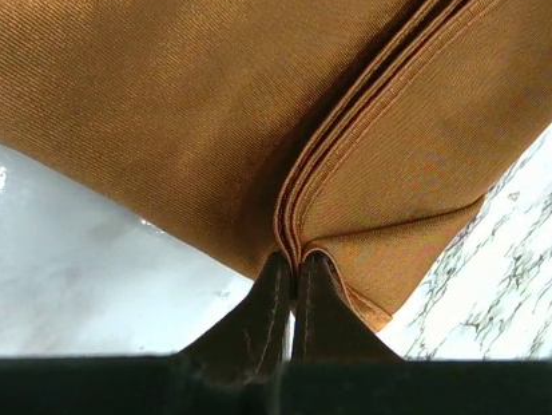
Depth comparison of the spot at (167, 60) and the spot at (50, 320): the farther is the spot at (50, 320).
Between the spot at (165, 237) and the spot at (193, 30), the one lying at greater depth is the spot at (165, 237).
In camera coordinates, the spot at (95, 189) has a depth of 0.127 m.
